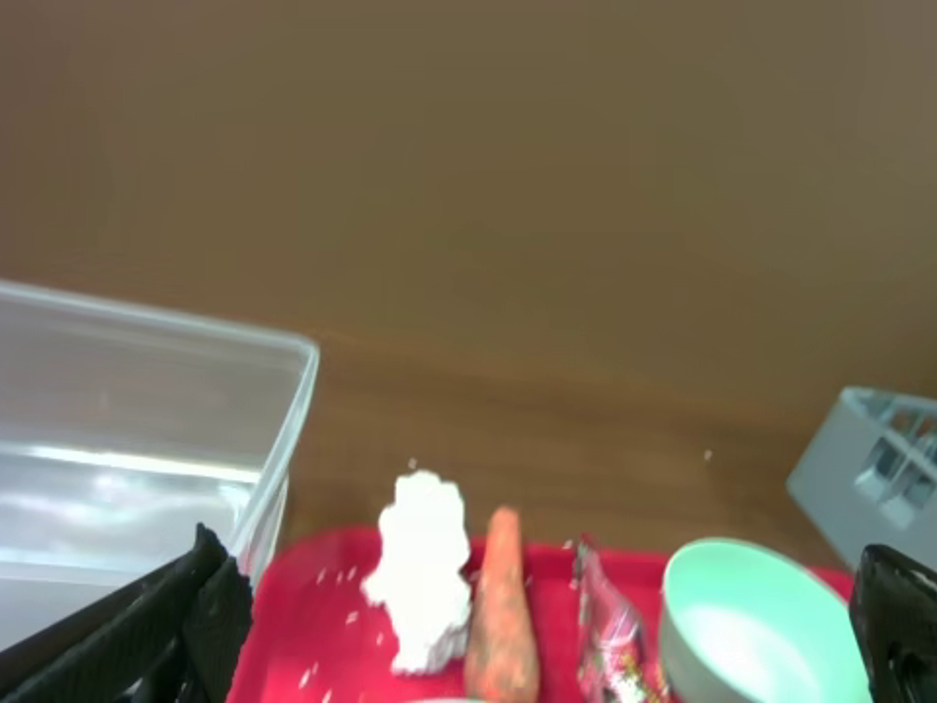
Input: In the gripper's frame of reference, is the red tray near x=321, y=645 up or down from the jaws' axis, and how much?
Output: 19.1 cm down
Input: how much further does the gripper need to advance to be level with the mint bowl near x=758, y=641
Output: around 19.4 cm
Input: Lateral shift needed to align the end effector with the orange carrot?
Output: 2.1 cm to the left
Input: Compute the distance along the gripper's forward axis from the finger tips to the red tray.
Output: around 14.2 cm
